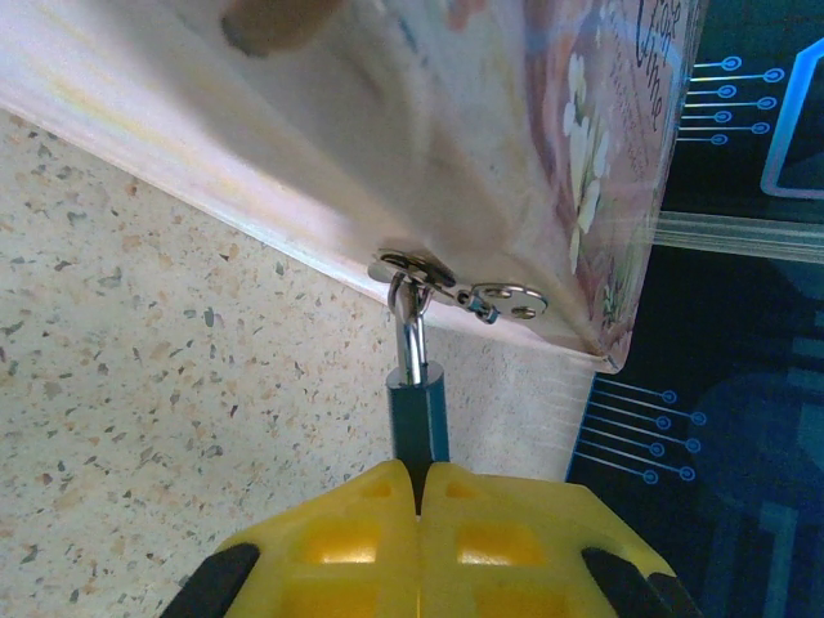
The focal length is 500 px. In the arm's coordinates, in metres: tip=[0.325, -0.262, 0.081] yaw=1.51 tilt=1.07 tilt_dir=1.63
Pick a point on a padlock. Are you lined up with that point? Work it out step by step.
Padlock: pixel (419, 406)
Going straight down, the gripper lands at: (179, 397)
Gap right in the picture ~ 0.004 m
Gap up in the picture ~ 0.016 m
Picture right, in the arm's axes = (cos(yaw), sin(yaw)) = (cos(1.51), sin(1.51)) = (0.061, 0.998)
Picture up, in the arm's axes = (-sin(yaw), cos(yaw)) = (-0.998, 0.061)
Move = gap right * picture right + gap up * picture up = 0.004 * (0.061, 0.998) + 0.016 * (-0.998, 0.061) = (-0.016, 0.005) m
Target = tip + move = (0.325, -0.262) + (-0.016, 0.005) = (0.309, -0.257) m
Length of the move = sqrt((-0.016)**2 + 0.005**2) = 0.017 m
Lined up (within 0.02 m)? 0.017 < 0.02, so yes
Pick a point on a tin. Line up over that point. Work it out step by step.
Tin: pixel (386, 155)
Going straight down, the gripper lands at: (179, 397)
Gap right in the picture ~ -0.015 m (as if seen from straight overhead; perspective puts the point's pixel right of the landing spot)
Gap up in the picture ~ 0.061 m
Picture right, in the arm's axes = (cos(yaw), sin(yaw)) = (cos(1.51), sin(1.51)) = (0.061, 0.998)
Picture up, in the arm's axes = (-sin(yaw), cos(yaw)) = (-0.998, 0.061)
Move = gap right * picture right + gap up * picture up = -0.015 * (0.061, 0.998) + 0.061 * (-0.998, 0.061) = (-0.062, -0.011) m
Target = tip + move = (0.325, -0.262) + (-0.062, -0.011) = (0.263, -0.273) m
Length of the move = sqrt((-0.062)**2 + (-0.011)**2) = 0.063 m
Lined up already (within 0.02 m)? 0.063 >= 0.02, so no
